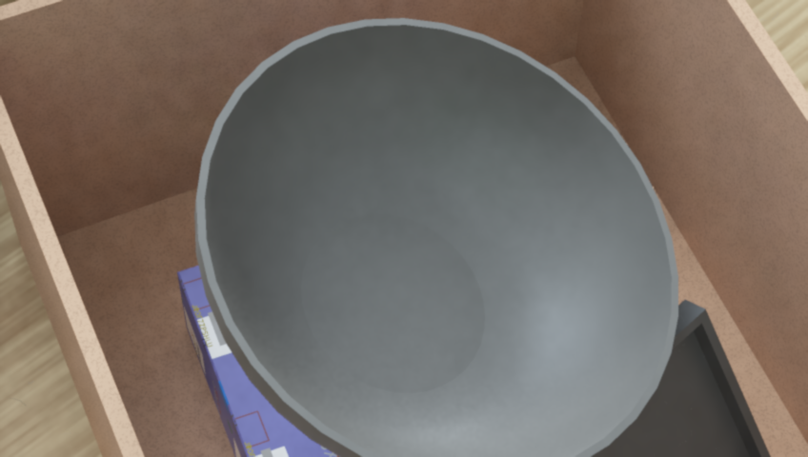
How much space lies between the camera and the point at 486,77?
750mm

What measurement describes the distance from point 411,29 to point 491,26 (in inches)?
7.18

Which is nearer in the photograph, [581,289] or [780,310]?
[581,289]

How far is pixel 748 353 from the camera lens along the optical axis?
872mm

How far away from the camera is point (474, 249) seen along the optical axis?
0.76m

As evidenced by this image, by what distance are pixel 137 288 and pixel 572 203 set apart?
0.771 feet

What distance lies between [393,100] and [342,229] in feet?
0.18

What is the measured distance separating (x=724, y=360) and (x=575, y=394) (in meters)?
0.07

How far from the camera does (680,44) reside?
829 millimetres

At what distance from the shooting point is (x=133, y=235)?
90.0 cm

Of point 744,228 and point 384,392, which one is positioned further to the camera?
point 744,228

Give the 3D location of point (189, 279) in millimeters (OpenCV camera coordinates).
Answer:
(-94, 22, 828)

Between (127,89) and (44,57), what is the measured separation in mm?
51

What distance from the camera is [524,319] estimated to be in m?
0.75

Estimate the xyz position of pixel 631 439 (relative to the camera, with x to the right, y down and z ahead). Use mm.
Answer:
(90, 83, 743)

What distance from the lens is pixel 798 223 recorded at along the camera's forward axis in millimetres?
777

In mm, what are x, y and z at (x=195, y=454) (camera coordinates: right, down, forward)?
(-93, 101, 841)

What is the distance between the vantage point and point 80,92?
81.7cm

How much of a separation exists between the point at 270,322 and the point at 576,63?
309 mm

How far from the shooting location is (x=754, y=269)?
2.749 feet

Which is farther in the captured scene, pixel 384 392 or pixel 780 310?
pixel 780 310
